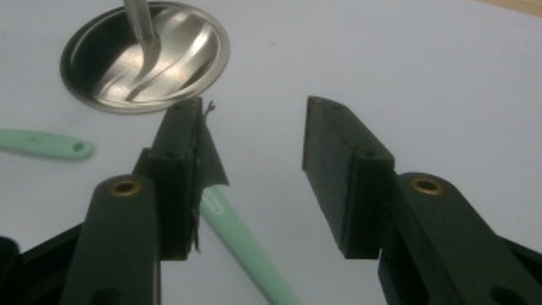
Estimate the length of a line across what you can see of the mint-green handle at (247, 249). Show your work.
True span ≈ 1.5 cm
Opposite edges: (235, 258), (257, 243)
Apparent span = √((257 - 235)² + (258 - 243)²) = 27 px
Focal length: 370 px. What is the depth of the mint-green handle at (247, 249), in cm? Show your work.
Distance = focal length × true span / apparent span = 370 × 1.5 / 27 = 20.6 cm
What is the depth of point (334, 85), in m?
0.302
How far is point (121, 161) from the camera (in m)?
0.255
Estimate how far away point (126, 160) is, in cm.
25.6
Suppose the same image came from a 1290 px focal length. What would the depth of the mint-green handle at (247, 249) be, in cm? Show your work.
Distance = focal length × true span / apparent span = 1290 × 1.5 / 27 = 71.7 cm
